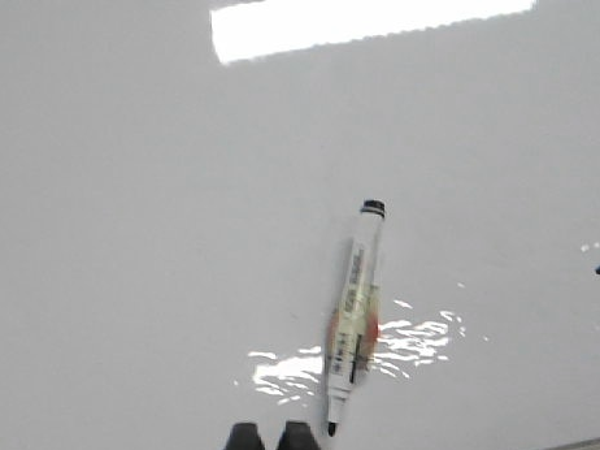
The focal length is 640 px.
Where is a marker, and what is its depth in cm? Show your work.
Pixel: (353, 330)
Edge pixels: (333, 435), (379, 202)
Span in pixels = sqrt((379 - 333)^2 + (435 - 202)^2) = 237 px
Actual span ≈ 13.7 cm
Depth = focal length * actual span / span in pixels = 640 * 13.7 / 237 = 37.0 cm
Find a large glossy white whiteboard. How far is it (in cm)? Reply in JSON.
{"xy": [105, 215], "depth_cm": 39.0}
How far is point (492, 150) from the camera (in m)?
0.415
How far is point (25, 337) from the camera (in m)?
0.371
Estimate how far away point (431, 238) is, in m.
0.401
